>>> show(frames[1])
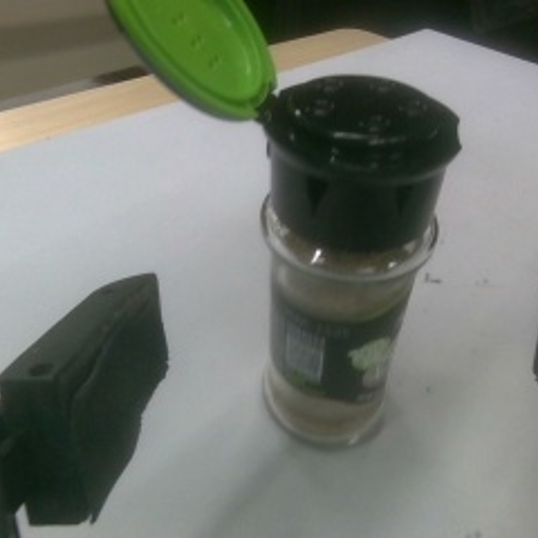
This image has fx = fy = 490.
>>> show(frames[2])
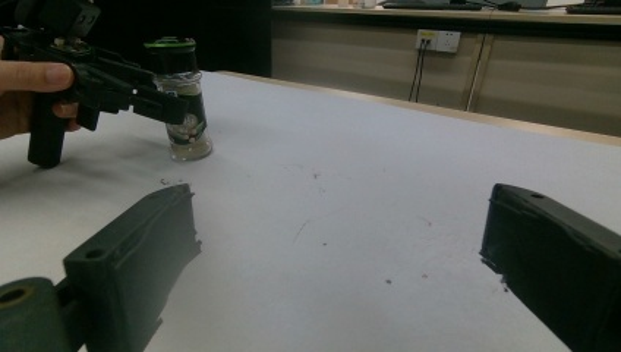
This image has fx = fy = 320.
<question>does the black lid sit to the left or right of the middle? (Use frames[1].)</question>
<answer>Right</answer>
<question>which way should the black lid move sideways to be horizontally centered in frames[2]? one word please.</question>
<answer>Right</answer>
